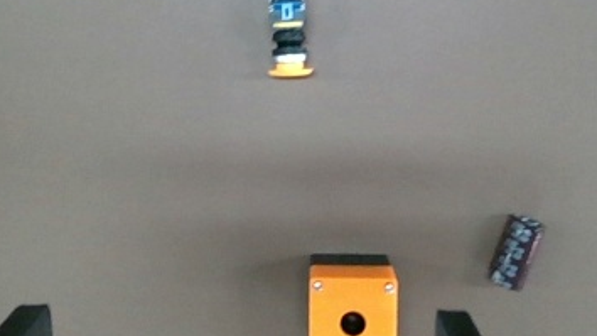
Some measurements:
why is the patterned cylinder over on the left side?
It's actually on the right side of the view.
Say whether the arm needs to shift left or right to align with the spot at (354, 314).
right
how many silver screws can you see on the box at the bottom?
two
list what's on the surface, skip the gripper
orange box with black back, dark patterned cylinder, blue-black-yellow part
